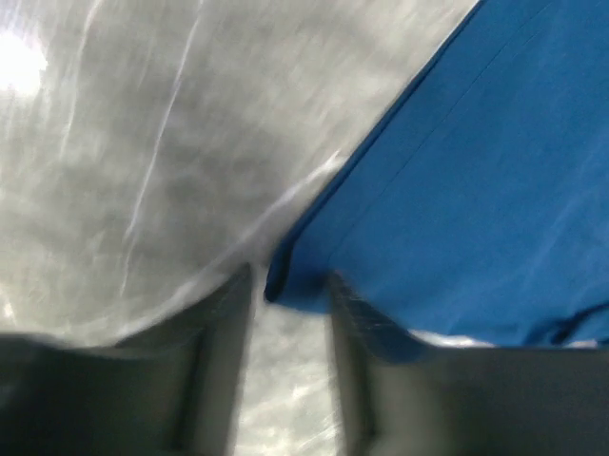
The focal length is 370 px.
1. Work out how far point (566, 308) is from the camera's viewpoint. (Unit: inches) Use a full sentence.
Point (566, 308) lies at roughly 11.5 in from the camera.
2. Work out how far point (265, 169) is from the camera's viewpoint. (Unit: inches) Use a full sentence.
Point (265, 169) lies at roughly 5.0 in from the camera.
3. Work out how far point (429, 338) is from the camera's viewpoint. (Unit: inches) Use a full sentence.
Point (429, 338) lies at roughly 8.9 in from the camera.
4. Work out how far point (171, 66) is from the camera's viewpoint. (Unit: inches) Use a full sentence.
Point (171, 66) lies at roughly 3.9 in from the camera.
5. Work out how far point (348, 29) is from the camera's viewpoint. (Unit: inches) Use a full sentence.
Point (348, 29) lies at roughly 4.4 in from the camera.
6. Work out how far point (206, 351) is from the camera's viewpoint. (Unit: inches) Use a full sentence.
Point (206, 351) lies at roughly 3.2 in from the camera.
